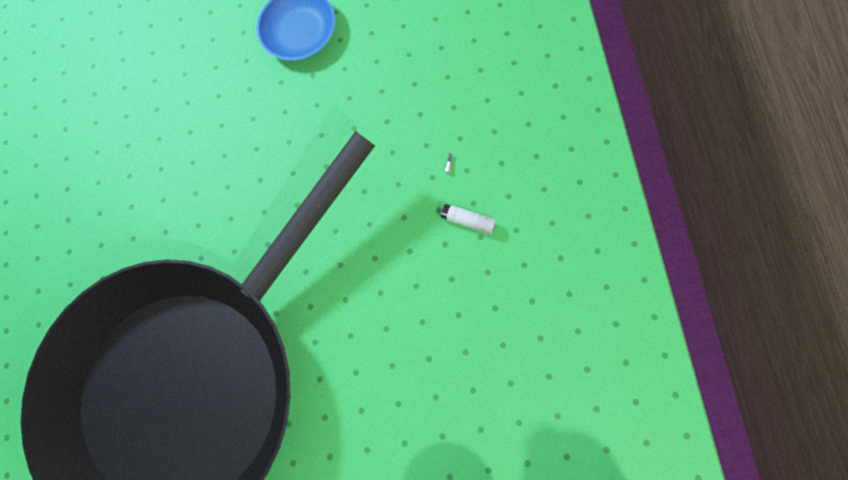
Between point (619, 183) and point (699, 353), the object deeper in the scene is point (699, 353).
The range from the camera to the battery seen at (468, 218) is 21.9 in.
As the crow flies, the battery seen at (468, 218) to point (416, 146) is 3.7 in.
The bowl seen at (295, 27) has a depth from the camera of 24.9 in.
The camera sees the pan seen at (171, 366) at a depth of 22.2 in.
The camera is separated from point (279, 239) by 20.8 in.
